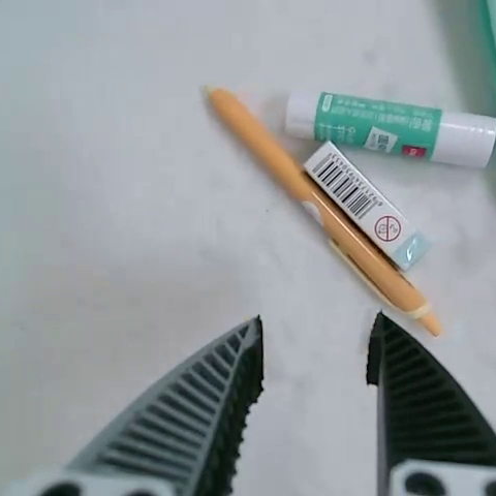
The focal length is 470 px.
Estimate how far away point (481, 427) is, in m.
0.089
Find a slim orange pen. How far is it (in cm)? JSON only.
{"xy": [368, 260], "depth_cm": 18.0}
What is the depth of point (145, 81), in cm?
19.5
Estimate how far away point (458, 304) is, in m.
0.185
